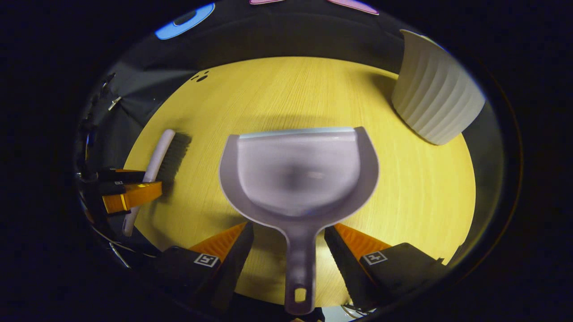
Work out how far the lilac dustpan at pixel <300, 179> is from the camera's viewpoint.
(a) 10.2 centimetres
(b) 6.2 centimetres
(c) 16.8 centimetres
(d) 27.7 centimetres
(c) 16.8 centimetres
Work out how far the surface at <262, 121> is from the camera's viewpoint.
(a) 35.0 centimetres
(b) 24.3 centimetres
(b) 24.3 centimetres
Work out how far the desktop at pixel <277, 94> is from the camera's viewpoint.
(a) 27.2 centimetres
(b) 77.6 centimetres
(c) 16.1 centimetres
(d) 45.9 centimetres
(a) 27.2 centimetres
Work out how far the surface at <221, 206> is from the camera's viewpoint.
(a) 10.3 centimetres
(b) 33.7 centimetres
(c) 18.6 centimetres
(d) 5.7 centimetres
(c) 18.6 centimetres
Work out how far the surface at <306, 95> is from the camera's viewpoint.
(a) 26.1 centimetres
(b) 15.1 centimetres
(a) 26.1 centimetres
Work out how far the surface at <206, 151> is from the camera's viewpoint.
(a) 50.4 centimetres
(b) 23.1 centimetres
(b) 23.1 centimetres
